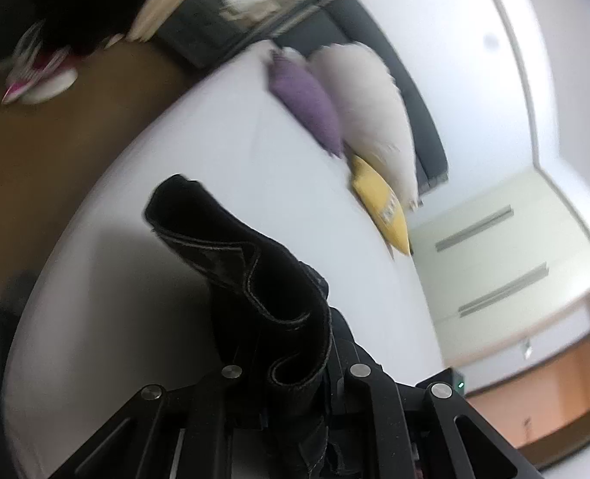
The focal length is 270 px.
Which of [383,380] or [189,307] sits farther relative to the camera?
[189,307]

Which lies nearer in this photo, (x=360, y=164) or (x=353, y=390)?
(x=353, y=390)

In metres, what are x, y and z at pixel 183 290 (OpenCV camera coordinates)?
(-0.123, 0.055, 0.276)

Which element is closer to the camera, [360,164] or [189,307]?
[189,307]

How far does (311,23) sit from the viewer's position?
1.373 m

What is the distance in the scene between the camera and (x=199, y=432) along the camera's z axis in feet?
0.171

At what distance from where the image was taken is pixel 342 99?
1254 mm

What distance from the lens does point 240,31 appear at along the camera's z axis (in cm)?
126.9

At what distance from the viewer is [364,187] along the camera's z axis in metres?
1.254

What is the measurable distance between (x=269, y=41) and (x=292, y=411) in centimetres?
199.7

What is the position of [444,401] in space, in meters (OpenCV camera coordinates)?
(0.043, 0.046, 0.058)

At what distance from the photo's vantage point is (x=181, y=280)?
11.04 inches

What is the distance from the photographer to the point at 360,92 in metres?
1.227

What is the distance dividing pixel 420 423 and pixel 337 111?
144.0 cm

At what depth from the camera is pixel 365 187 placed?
1253 mm

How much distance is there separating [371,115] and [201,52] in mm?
1105

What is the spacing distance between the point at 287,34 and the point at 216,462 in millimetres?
1991
